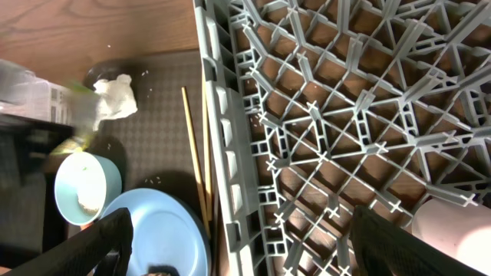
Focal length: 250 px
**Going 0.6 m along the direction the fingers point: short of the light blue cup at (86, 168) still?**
no

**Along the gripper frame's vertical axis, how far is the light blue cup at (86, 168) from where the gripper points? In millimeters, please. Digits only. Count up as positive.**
-163

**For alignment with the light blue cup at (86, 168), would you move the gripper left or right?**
left

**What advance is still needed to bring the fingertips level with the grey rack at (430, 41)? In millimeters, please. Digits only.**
231

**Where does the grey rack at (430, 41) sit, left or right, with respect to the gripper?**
right

